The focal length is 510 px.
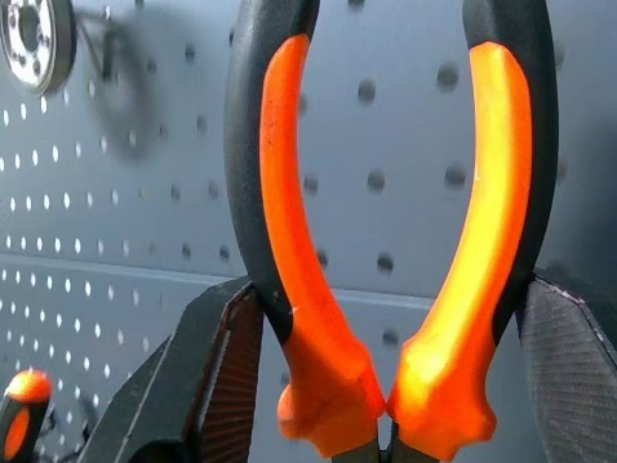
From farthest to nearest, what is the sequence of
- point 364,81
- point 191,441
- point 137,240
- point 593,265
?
point 137,240
point 364,81
point 593,265
point 191,441

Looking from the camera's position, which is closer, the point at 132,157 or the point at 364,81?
the point at 364,81

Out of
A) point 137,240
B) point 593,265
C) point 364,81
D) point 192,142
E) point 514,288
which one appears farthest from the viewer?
point 137,240

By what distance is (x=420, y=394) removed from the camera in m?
0.083

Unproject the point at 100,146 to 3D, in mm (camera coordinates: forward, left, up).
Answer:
(243, 96, 39)

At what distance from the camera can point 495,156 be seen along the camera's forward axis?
0.261ft

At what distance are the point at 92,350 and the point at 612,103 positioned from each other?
0.892ft

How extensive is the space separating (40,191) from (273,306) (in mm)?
255

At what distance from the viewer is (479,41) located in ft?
0.266

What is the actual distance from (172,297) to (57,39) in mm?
116

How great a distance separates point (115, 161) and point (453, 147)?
0.534 ft

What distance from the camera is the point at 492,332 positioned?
82 mm

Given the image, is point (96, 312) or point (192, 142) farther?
point (96, 312)

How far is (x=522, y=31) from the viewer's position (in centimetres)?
7.7

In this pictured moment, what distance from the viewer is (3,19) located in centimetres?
24.0

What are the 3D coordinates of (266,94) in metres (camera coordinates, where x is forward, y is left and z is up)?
(0.080, 0.006, 0.021)

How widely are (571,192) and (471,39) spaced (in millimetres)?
53

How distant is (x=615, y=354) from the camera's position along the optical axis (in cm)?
6.4

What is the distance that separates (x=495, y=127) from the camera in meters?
0.079

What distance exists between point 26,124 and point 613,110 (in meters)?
0.288

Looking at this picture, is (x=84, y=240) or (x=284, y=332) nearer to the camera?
(x=284, y=332)

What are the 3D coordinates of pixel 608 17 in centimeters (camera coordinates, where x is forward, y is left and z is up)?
(10.7, -6.5, 4.6)

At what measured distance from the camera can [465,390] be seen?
3.25 inches
